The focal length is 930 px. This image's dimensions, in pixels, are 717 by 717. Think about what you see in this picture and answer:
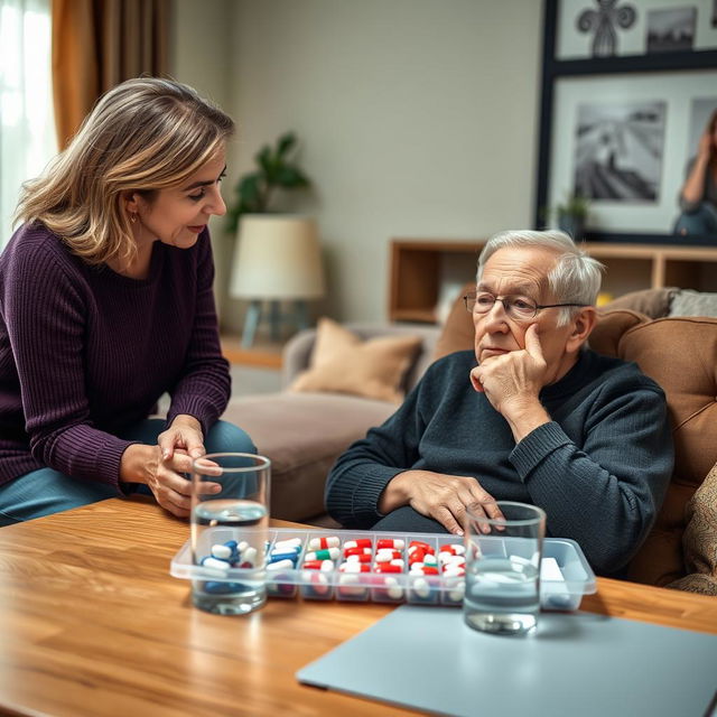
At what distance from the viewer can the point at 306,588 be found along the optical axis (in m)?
1.16

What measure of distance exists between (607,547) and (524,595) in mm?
439

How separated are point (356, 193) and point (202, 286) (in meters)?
2.95

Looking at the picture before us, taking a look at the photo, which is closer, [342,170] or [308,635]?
[308,635]

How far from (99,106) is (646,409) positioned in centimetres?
110

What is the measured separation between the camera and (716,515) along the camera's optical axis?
1527mm

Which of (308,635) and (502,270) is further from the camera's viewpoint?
(502,270)

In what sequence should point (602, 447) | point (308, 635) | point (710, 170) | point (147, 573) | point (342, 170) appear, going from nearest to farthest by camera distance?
point (308, 635) → point (147, 573) → point (602, 447) → point (710, 170) → point (342, 170)

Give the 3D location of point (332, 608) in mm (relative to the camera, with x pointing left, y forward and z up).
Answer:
(32, 1140, -306)

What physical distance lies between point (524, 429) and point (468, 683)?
0.66m

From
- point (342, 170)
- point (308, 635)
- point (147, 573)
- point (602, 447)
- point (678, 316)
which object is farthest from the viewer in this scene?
point (342, 170)

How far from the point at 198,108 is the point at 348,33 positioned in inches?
130

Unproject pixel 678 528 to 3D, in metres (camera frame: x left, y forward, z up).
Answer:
(-0.57, 1.65, -0.30)

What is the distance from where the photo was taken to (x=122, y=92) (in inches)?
66.8

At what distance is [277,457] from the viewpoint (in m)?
2.65

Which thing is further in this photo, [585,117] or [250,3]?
[250,3]

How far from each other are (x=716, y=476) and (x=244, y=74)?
416 centimetres

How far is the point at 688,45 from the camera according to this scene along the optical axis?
3898 mm

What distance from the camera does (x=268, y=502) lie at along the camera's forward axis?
117 centimetres

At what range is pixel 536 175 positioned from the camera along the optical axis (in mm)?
4285

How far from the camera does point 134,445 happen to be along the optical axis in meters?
1.63

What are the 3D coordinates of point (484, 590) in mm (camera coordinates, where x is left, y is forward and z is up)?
(-144, 1063, -265)

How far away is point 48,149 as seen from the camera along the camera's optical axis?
4.26 m
